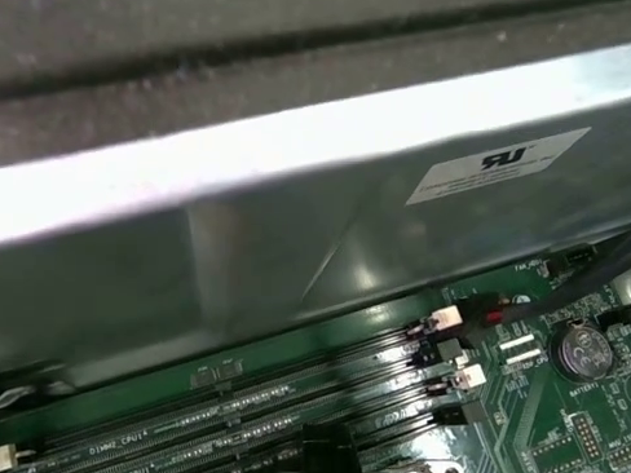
What's the depth of pixel x=419, y=184 in this frame? In mm, please. -> 86 mm
Looking at this photo, what's the depth of pixel x=100, y=383? In mm, please. -> 165 mm
Looking at this photo, would you say pixel x=268, y=268 is nearer to the camera than pixel x=362, y=455? Return a boolean. -> True
How far back from the lens is pixel x=548, y=237? In mm, please. -> 183 mm
distance from camera to pixel x=104, y=361? In mm, please. -> 149 mm
Length of the straight line joining pixel x=100, y=383 and pixel x=548, y=237? In mm, please. -> 162 mm
Any idea how far pixel x=268, y=268 is from pixel x=526, y=349? In mm, please. -> 132 mm
